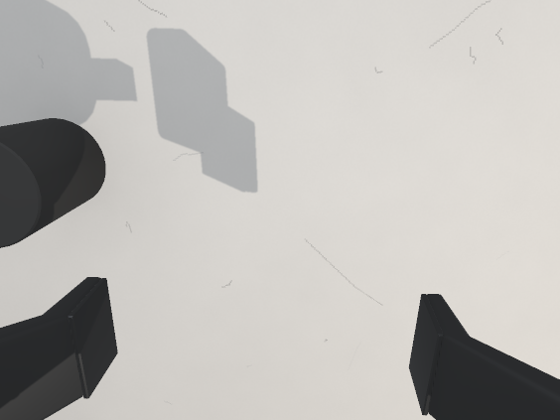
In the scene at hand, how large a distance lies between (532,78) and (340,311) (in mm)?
118

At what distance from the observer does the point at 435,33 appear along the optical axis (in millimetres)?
156

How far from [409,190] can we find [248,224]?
66 mm

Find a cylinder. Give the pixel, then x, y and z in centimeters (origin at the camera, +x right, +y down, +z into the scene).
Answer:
(20,179), at (-7.2, -0.8, 12.8)

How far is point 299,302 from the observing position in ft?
0.618

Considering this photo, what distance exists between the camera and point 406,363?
0.196m

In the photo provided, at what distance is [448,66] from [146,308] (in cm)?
15.5

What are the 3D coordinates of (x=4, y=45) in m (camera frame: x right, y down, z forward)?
(-0.096, -0.057, 0.163)

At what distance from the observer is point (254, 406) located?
205mm

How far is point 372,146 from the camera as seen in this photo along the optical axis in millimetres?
169

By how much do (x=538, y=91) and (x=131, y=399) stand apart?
216 mm

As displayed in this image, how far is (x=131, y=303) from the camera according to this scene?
191 millimetres

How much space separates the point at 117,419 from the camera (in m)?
0.209

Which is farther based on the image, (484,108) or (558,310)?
(558,310)

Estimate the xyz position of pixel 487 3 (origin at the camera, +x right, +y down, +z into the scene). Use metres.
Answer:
(0.072, -0.072, 0.153)

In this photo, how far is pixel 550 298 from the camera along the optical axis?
0.184 meters
